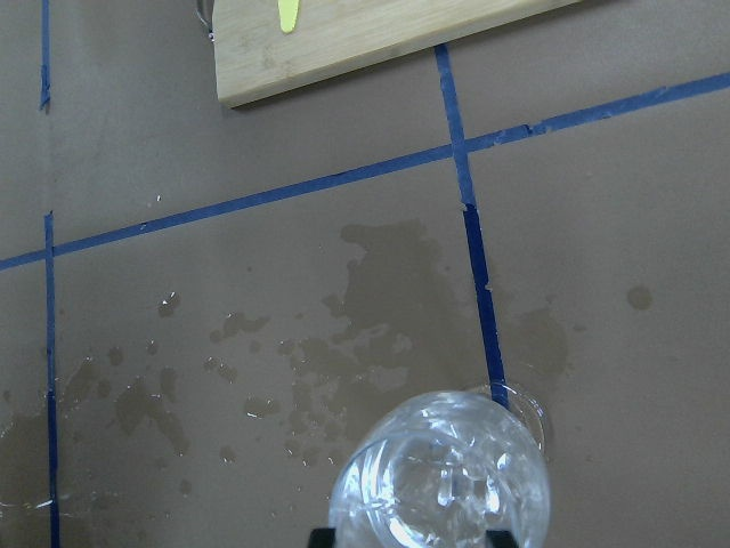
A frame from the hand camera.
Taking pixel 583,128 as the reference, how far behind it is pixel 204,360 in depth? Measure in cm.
7.9 cm farther.
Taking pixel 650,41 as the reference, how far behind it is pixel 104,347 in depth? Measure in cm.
12.3 cm farther.
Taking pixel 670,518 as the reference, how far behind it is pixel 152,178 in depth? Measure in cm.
16.7 cm farther.
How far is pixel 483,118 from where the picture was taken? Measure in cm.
Looks like 37.9 cm.
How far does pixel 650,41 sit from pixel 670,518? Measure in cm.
About 30.0 cm, straight-line.
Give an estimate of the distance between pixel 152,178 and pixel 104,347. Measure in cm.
About 15.7 cm.
